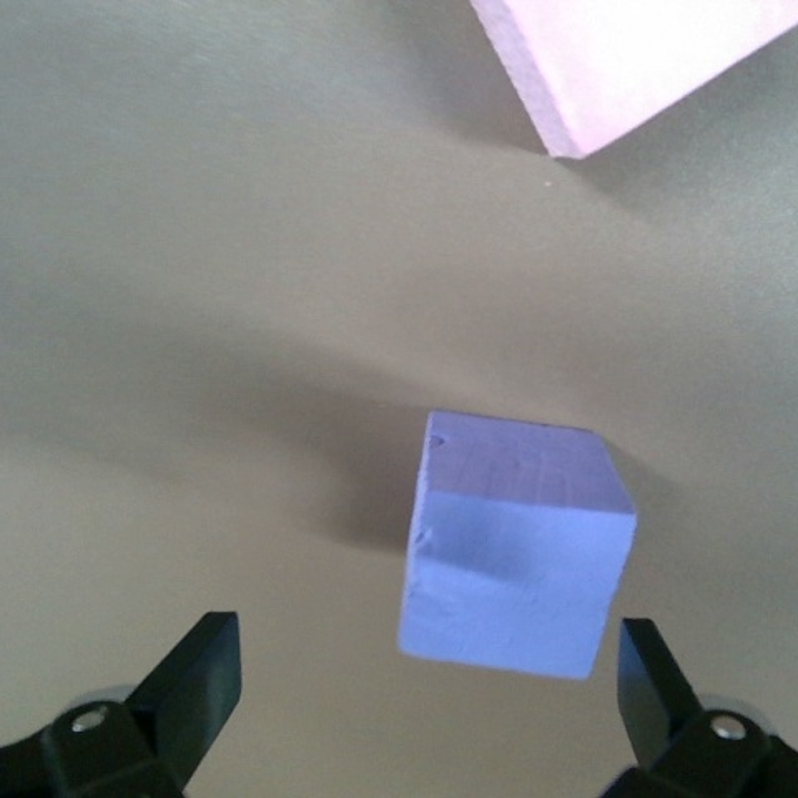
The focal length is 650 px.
[request] Cutting away the image from the top down, is the purple block @ (x=522, y=524) gone before the pink block @ (x=592, y=65)?
[reply] no
[request] Does a leftward nudge carry the pink block @ (x=592, y=65) toward the centre or away from the centre of the image?
[reply] toward the centre
